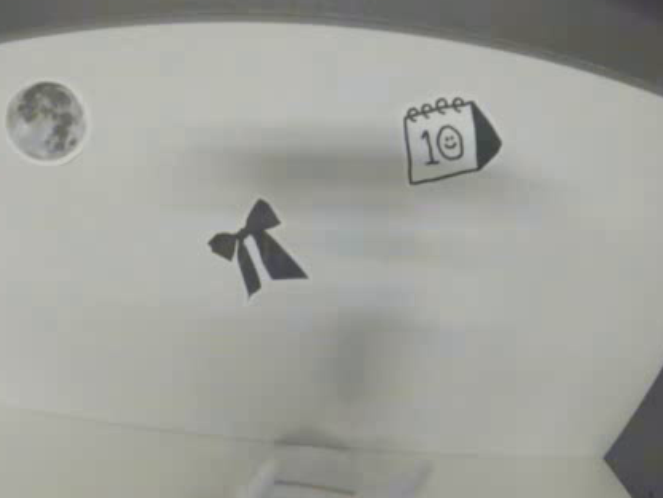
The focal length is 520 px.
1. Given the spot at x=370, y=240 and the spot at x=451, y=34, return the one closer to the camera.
The spot at x=451, y=34
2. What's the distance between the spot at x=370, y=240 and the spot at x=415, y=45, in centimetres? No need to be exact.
10 cm
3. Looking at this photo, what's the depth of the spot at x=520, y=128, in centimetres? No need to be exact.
21 cm
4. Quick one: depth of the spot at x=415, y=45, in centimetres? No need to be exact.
19 cm
